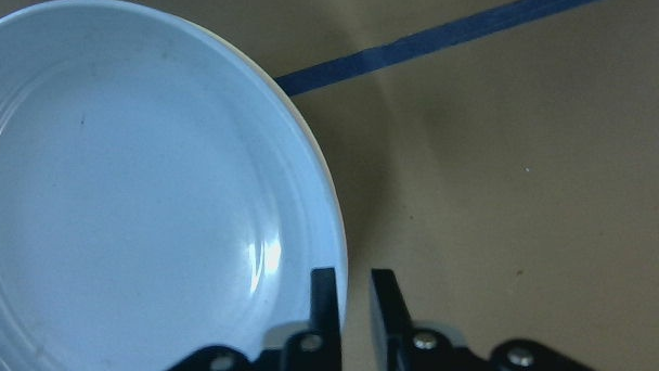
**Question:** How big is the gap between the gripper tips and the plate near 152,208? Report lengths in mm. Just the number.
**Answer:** 104

